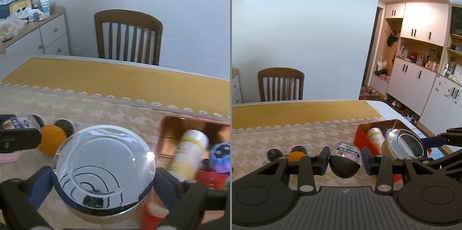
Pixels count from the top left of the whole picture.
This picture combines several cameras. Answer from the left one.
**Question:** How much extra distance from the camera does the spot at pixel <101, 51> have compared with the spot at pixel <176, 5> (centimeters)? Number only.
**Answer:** 27.2

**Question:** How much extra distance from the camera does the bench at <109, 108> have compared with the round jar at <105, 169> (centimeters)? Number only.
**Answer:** 33.3

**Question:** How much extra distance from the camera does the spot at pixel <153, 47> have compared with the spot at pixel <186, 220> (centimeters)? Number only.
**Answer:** 104.9

